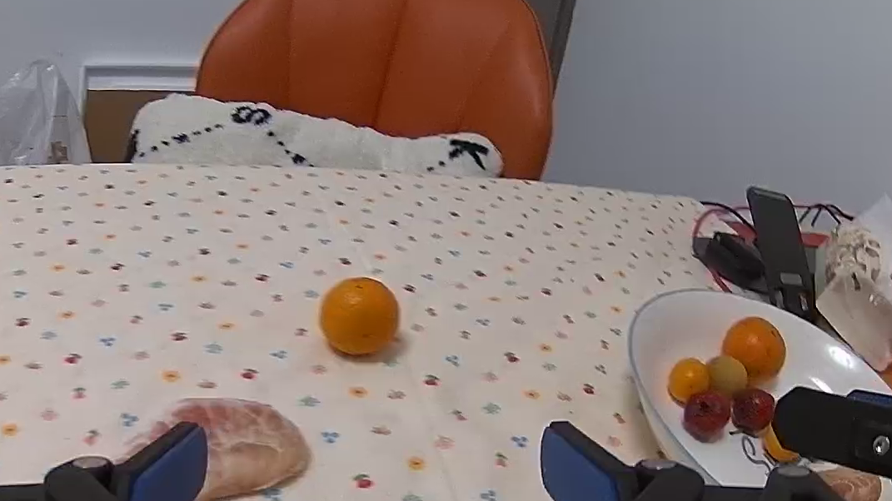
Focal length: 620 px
Prompt: Please work out how wide the large orange seen at (357, 315) is.
1. 4 cm
2. 1 cm
3. 2 cm
Response: 1. 4 cm

Prompt: Work out how far the small orange seen at (750, 342) is from the camera's viewpoint.
1. 31 cm
2. 56 cm
Response: 1. 31 cm

Prompt: Tell me the distance between the small orange seen at (750, 342) and the large orange seen at (357, 315).
1. 2 cm
2. 5 cm
3. 11 cm
4. 23 cm
Response: 4. 23 cm

